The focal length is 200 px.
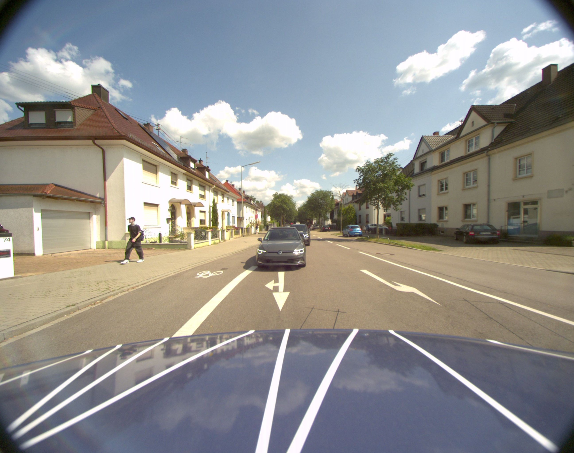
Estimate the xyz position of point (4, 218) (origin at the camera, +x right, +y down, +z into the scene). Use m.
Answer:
(-12.43, -0.44, 8.85)

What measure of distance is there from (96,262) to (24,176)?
29.5 ft

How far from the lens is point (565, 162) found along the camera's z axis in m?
12.0

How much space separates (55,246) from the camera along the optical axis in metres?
9.85

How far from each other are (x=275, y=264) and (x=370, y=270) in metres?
3.41

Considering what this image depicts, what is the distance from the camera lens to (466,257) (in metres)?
10.4

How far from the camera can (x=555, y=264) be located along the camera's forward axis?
827cm

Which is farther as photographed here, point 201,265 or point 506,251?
point 506,251

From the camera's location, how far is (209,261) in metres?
9.29

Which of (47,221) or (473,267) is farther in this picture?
(47,221)

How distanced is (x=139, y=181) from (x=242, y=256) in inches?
335

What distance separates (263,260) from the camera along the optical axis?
6.57 meters

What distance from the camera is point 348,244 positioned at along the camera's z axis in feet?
56.7

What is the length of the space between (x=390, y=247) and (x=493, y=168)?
35.4 ft

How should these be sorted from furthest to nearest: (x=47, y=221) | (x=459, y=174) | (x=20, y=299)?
(x=459, y=174) → (x=47, y=221) → (x=20, y=299)

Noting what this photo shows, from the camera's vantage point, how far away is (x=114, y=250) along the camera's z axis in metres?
11.6

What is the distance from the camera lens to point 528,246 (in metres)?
12.9

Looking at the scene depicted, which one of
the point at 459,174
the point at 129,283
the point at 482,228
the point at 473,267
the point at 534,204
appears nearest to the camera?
the point at 129,283

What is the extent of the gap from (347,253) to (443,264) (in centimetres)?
427

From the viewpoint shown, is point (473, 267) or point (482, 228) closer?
point (473, 267)

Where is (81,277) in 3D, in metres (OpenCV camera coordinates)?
(-6.27, 1.47, 6.12)

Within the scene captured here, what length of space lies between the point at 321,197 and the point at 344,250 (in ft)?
125

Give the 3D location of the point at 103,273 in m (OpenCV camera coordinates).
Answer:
(-6.10, 1.48, 6.64)
